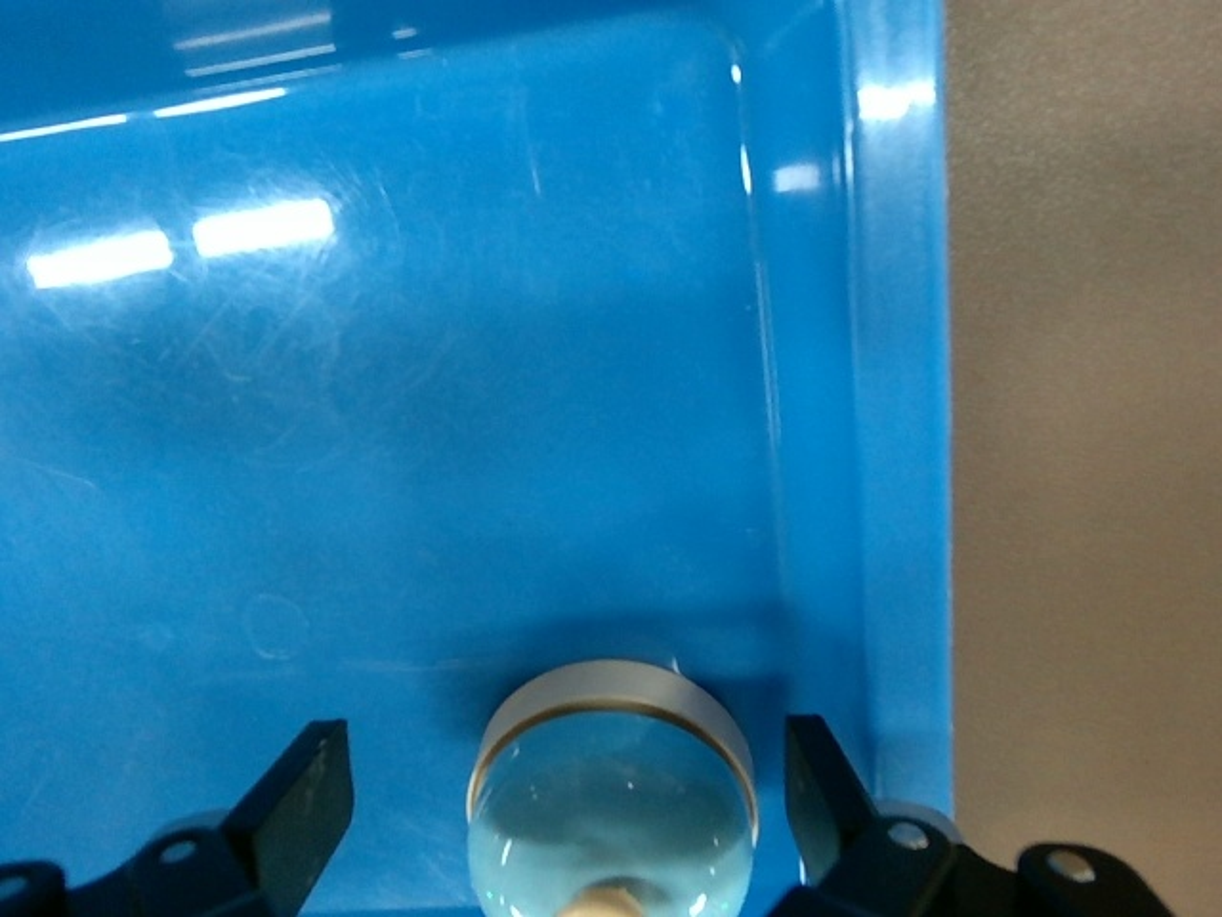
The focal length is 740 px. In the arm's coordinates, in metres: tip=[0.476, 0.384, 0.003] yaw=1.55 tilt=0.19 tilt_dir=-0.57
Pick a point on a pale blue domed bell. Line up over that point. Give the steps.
Pale blue domed bell: pixel (611, 791)
Spot straight below the gripper: (566, 730)
Gap right in the image ≈ 0.012 m
Gap up in the image ≈ 0.005 m (measured in the arm's xy plane; from this camera angle, the point appears below the landing spot)
Image right, in the arm's axes = (cos(yaw), sin(yaw)) = (cos(1.55), sin(1.55)) = (0.021, 1.000)
Image up, in the arm's axes = (-sin(yaw), cos(yaw)) = (-1.000, 0.021)
Move = gap right × image right + gap up × image up = 0.012 × (0.021, 1.000) + 0.005 × (-1.000, 0.021) = (-0.005, 0.012) m
New position = tip + move = (0.476, 0.384) + (-0.005, 0.012) = (0.471, 0.396) m
Distance to move = √((-0.005)² + 0.012²) = 0.013 m
Lined up to begin with (within 0.02 m)? 0.013 < 0.02, so yes
